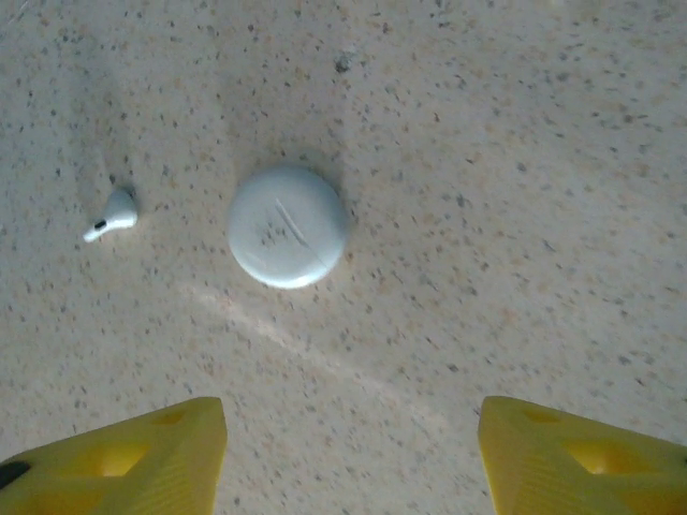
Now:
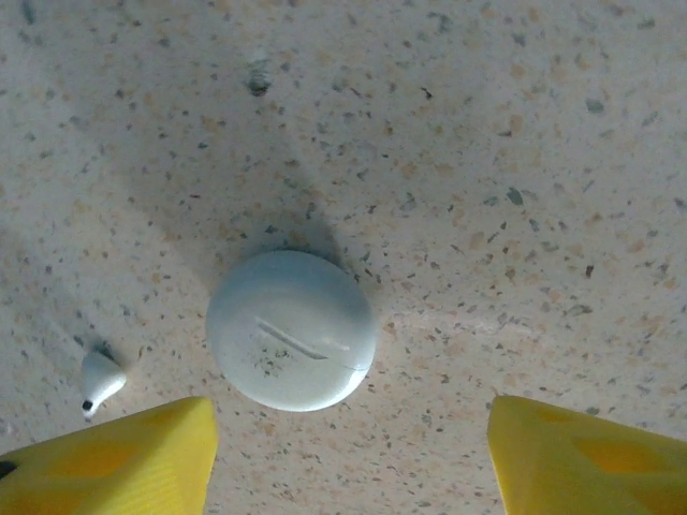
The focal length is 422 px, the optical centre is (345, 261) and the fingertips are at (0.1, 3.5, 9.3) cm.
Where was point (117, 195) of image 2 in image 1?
[210, 88]
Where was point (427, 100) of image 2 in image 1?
[435, 121]
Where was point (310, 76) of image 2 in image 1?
[375, 76]
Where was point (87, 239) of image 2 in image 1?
[168, 108]
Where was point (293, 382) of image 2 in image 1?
[276, 256]
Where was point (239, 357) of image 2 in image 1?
[249, 224]
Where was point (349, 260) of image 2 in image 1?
[345, 199]
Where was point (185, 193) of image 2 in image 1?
[258, 108]
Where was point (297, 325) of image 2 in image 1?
[301, 216]
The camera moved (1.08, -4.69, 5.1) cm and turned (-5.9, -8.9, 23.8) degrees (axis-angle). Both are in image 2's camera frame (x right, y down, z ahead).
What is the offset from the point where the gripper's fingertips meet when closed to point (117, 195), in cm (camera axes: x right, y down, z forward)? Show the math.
Match in image 1: (210, 88)
Lens distortion: small
With the camera's turn undone = (210, 88) rotated by (5.9, 8.9, -23.8) degrees = (208, 103)
Parallax in y = 103 - 195 = -92 px
Pixels from centre = 103 - 261 = -158 px
Depth = (focal length * move down - pixels from centre * move ahead) / parallax = (422 * (-4.69) - (-158) * 5.1) / (-92) = (-1979.18 - (-805.8)) / (-92) = -1173.38 / (-92) = 12.8 cm
Right of the camera = (x - centre x) * depth / focal length = (117 - 345) * 12.8 / 422 = -6.9 cm
Down from the camera = (y - centre y) * depth / focal length = (195 - 261) * 12.8 / 422 = -2.0 cm
From the fingertips = (right, down, depth) - fingertips = (-6.9, -2.0, 12.8) - (0.1, 3.5, 9.3) = (-7.0, -5.5, 3.5) cm
Is that point where the fingertips would close? no
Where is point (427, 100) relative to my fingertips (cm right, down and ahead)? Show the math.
Match in image 1: (435, 121)
Lens distortion: small
With the camera's turn undone = (435, 121) rotated by (5.9, 8.9, -23.8) degrees = (430, 25)
Parallax in y = 25 - 100 = -75 px
Pixels from centre = 25 - 261 = -236 px
Depth = (focal length * move down - pixels from centre * move ahead) / parallax = (422 * (-4.69) - (-236) * 5.1) / (-75) = (-1979.18 - (-1203.6)) / (-75) = -775.58 / (-75) = 10.3 cm
Right of the camera = (x - centre x) * depth / focal length = (427 - 345) * 10.3 / 422 = 2.0 cm
Down from the camera = (y - centre y) * depth / focal length = (100 - 261) * 10.3 / 422 = -3.9 cm
From the fingertips = (right, down, depth) - fingertips = (2.0, -3.9, 10.3) - (0.1, 3.5, 9.3) = (1.9, -7.4, 1.0) cm
Is that point where the fingertips would close? no
